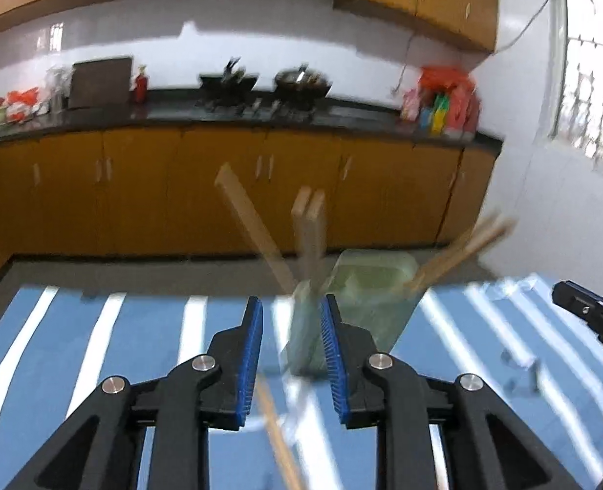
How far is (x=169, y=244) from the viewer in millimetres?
1449

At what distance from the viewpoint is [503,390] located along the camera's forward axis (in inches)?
13.41

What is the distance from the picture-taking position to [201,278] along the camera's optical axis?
1.455 m

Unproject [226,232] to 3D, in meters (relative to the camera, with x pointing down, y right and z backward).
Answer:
(-0.064, -0.377, -1.498)

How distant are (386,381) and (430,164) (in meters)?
1.771

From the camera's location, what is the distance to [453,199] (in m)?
1.779

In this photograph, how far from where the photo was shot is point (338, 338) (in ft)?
0.289

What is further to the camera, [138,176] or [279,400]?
[138,176]

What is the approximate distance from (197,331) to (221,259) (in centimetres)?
125.9

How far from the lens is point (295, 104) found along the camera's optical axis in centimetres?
149.0

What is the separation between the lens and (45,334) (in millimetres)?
303

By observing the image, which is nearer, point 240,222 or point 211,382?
point 211,382

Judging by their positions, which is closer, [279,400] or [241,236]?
[279,400]

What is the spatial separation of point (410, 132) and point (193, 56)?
133.9 centimetres

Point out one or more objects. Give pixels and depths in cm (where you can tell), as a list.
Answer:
- pale green see-through holder (371, 297)
- blue striped tablecloth (97, 351): 31.5 cm

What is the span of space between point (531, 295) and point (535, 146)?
1417mm

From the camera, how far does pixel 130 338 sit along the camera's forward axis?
351 millimetres

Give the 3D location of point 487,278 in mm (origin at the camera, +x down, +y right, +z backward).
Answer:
(245, 1266, -1763)
